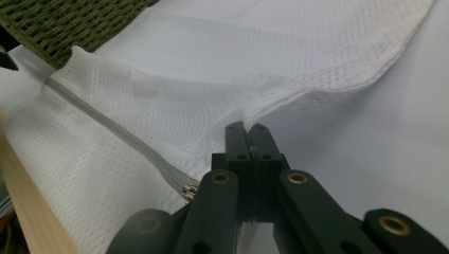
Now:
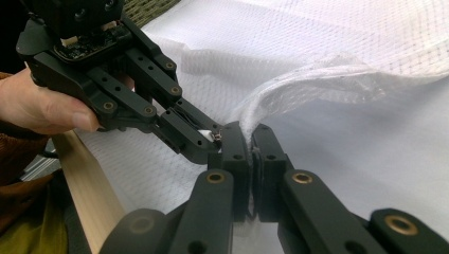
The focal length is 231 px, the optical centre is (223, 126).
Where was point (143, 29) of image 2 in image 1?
[96, 52]
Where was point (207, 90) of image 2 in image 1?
[160, 112]
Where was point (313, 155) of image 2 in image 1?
hidden
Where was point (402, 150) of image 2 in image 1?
[344, 151]
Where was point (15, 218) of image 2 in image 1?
out of view
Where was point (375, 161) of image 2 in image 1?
[321, 165]
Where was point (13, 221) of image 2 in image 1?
out of view
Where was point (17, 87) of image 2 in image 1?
out of view
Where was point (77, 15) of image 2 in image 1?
moved
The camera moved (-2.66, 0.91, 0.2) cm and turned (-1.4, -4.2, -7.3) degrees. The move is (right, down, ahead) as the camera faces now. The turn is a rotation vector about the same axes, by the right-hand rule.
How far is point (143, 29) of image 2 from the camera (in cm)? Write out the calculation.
Same point in image 1: (96, 52)
Lens distortion: small
With the camera's turn undone = (96, 52) rotated by (1.4, 4.2, 7.3) degrees = (127, 34)
Parallax in x = 127 - 143 = -16 px
Pixels from centre = 127 - 223 = -96 px
Depth = (focal length * move right - pixels from centre * move ahead) / parallax = (231 * (-2.66) - (-96) * 0.2) / (-16) = (-614.46 - (-19.2)) / (-16) = -595.26 / (-16) = 37.2 cm
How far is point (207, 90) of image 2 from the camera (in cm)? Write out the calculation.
Same point in image 1: (160, 112)
Lens distortion: small
With the camera's turn undone = (160, 112) rotated by (1.4, 4.2, 7.3) degrees = (180, 100)
Parallax in x = 180 - 207 = -27 px
Pixels from centre = 180 - 223 = -43 px
Depth = (focal length * move right - pixels from centre * move ahead) / parallax = (231 * (-2.66) - (-43) * 0.2) / (-27) = (-614.46 - (-8.6)) / (-27) = -605.86 / (-27) = 22.4 cm
